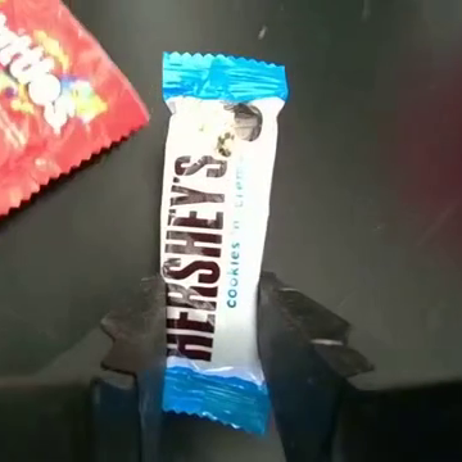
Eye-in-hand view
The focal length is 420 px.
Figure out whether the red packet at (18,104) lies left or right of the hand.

left

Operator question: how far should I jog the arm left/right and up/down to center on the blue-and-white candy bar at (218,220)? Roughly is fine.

right: 0 cm, up: 2 cm

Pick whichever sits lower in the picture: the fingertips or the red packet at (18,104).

the fingertips

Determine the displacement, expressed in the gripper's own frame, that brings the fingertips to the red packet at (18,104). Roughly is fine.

left: 6 cm, up: 5 cm, forward: 5 cm

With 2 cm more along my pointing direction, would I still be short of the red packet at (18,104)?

yes

